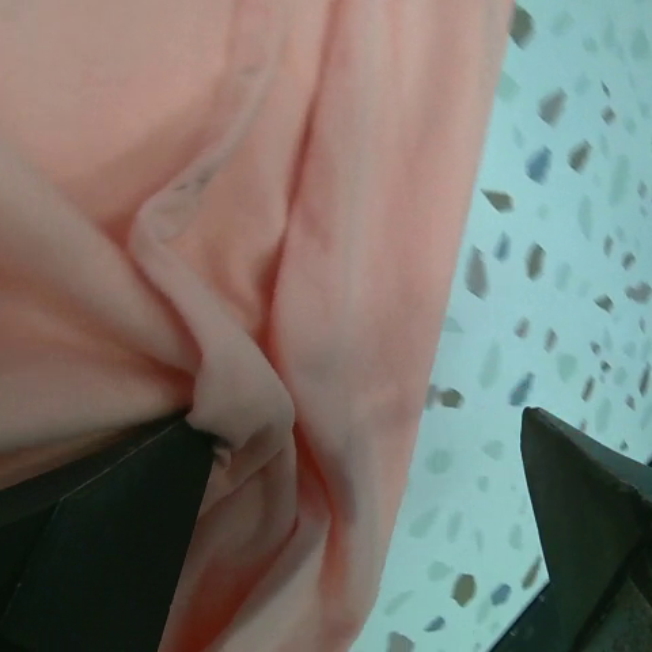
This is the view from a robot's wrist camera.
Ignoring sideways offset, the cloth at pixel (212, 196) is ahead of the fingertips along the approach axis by 0.040 m.
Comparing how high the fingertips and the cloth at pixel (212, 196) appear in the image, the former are lower.
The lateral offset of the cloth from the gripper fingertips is 0.040 m to the left.
